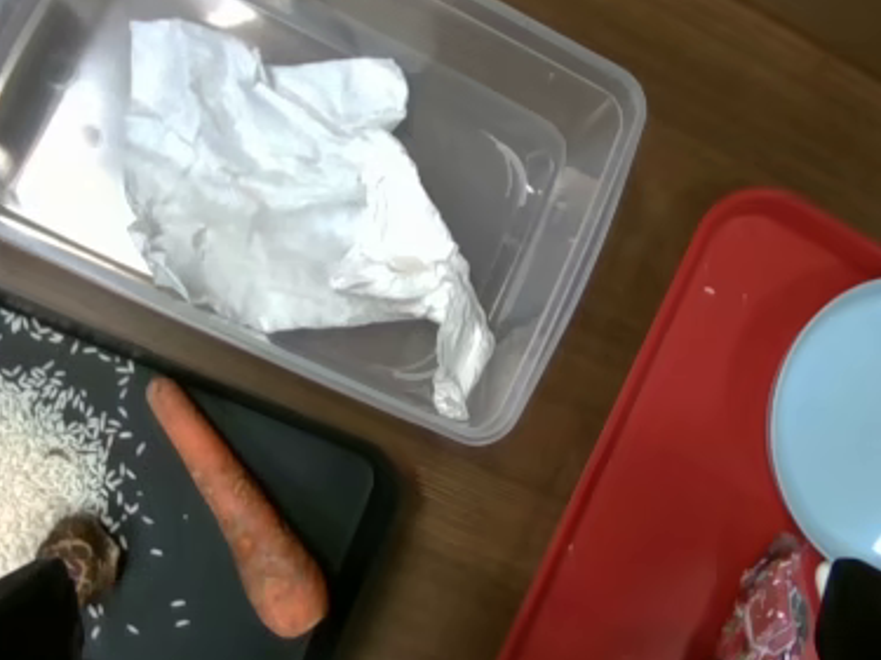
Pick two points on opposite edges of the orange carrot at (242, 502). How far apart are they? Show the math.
Actual span ≈ 13.0 cm
Edge pixels: (190, 400), (308, 630)
Apparent span = √((308 − 190)² + (630 − 400)²) = 259 px
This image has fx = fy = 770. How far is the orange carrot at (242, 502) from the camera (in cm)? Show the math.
Depth = focal length × actual span ÷ apparent span = 770 × 13.0 ÷ 259 = 38.6 cm
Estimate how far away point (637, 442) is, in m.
0.44
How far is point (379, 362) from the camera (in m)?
0.42
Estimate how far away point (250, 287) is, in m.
0.39
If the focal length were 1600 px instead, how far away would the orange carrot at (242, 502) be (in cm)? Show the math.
Depth = focal length × actual span ÷ apparent span = 1600 × 13.0 ÷ 259 = 80.3 cm
